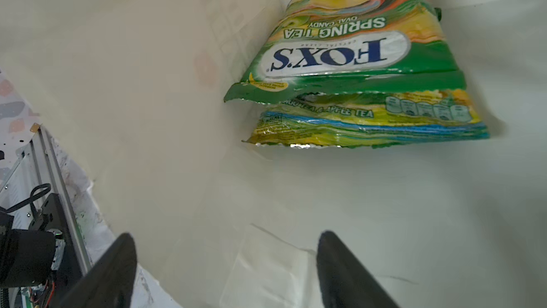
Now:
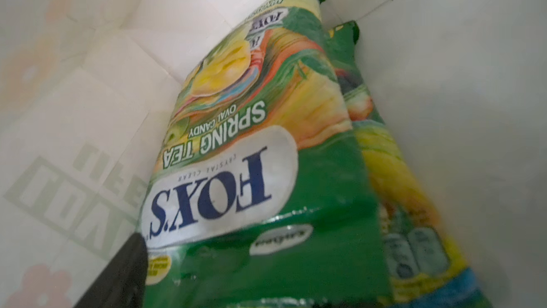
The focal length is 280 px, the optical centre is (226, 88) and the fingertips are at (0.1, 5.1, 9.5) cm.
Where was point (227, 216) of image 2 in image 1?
[347, 65]
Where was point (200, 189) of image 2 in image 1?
[321, 52]
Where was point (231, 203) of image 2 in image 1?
[349, 61]
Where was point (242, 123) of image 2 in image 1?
[363, 26]
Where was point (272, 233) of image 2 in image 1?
[384, 73]
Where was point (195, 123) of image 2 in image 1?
[315, 20]
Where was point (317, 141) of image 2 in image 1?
[425, 41]
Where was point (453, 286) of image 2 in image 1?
[470, 126]
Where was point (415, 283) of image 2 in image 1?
[449, 122]
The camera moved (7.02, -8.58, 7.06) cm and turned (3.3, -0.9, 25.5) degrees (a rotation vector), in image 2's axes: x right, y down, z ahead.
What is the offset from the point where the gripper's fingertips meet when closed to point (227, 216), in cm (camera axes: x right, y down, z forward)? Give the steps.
Same point in image 1: (347, 65)
Lens distortion: small
With the camera's turn undone = (347, 65) rotated by (-3.3, 0.9, -25.5) degrees = (333, 30)
Parallax in y = 30 - 216 = -186 px
Pixels from centre = 30 - 88 = -58 px
Depth = (focal length · move down - pixels from centre · move ahead) / parallax = (280 · (-8.58) - (-58) · 7.06) / (-186) = (-2402.4 - (-409.48)) / (-186) = -1992.92 / (-186) = 10.7 cm
Right of the camera ≈ 0.0 cm
Down from the camera ≈ 4.6 cm
Offset = (right, down, depth) - fingertips = (0.0, 4.6, 10.7) - (0.1, 5.1, 9.5) = (-0.1, -0.5, 1.2) cm
Between the fingers? maybe
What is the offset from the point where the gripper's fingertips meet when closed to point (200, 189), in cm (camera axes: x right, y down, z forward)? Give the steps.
Same point in image 1: (321, 52)
Lens distortion: small
With the camera's turn undone = (321, 52) rotated by (-3.3, 0.9, -25.5) degrees = (304, 30)
Parallax in y = 30 - 189 = -159 px
Pixels from centre = 30 - 88 = -58 px
Depth = (focal length · move down - pixels from centre · move ahead) / parallax = (280 · (-8.58) - (-58) · 7.06) / (-159) = (-2402.4 - (-409.48)) / (-159) = -1992.92 / (-159) = 12.5 cm
Right of the camera ≈ -1.2 cm
Down from the camera ≈ 4.2 cm
Offset = (right, down, depth) - fingertips = (-1.2, 4.2, 12.5) - (0.1, 5.1, 9.5) = (-1.3, -0.9, 3.0) cm
Between the fingers? no
